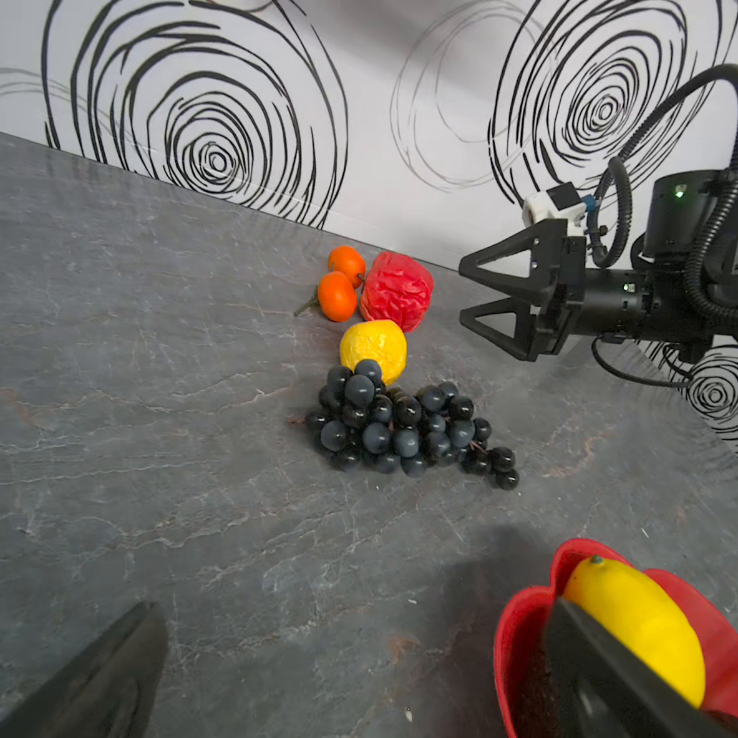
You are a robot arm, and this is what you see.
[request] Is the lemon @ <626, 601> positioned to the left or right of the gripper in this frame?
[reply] right
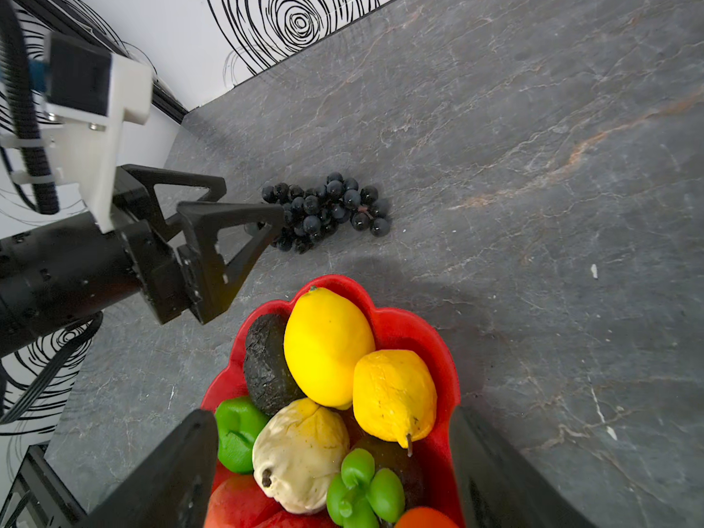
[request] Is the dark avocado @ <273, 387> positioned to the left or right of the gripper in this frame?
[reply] left
